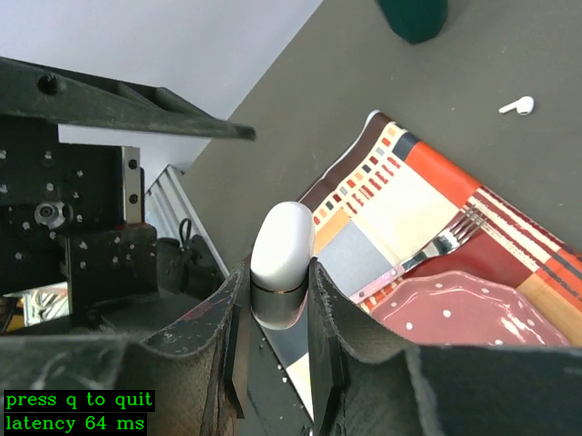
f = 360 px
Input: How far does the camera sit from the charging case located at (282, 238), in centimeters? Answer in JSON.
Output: {"value_cm": 13.4}
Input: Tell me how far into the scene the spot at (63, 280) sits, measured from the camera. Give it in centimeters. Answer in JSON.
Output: {"value_cm": 18.8}
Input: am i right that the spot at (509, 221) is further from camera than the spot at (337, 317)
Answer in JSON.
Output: {"value": true}
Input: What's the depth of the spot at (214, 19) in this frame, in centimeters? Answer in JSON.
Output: {"value_cm": 60.3}
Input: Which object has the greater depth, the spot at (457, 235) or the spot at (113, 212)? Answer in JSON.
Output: {"value": "spot at (457, 235)"}
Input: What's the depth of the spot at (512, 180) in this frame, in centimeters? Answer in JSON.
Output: {"value_cm": 36.9}
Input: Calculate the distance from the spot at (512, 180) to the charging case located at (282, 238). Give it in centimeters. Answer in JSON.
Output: {"value_cm": 33.6}
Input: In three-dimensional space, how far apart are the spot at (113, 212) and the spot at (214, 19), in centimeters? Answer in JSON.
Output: {"value_cm": 52.6}
